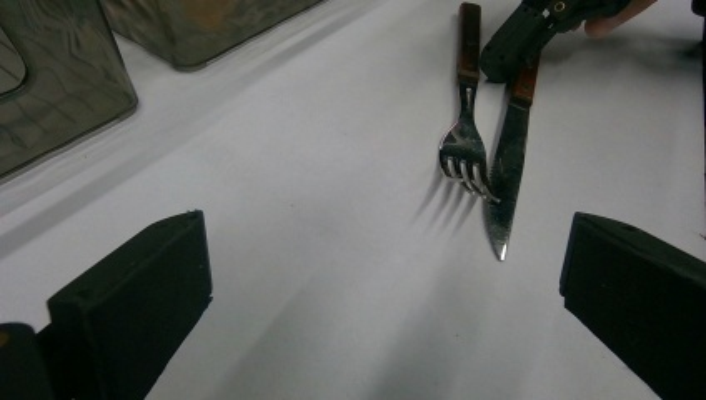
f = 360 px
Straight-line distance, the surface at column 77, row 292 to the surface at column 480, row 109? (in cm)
It comes to 20.6 cm.

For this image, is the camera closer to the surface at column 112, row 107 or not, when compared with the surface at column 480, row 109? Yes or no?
yes

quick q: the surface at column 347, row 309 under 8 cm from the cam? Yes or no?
no

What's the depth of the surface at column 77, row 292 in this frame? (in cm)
Around 5.5 cm.

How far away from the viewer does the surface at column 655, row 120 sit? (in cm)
I'd estimate 22.8 cm.

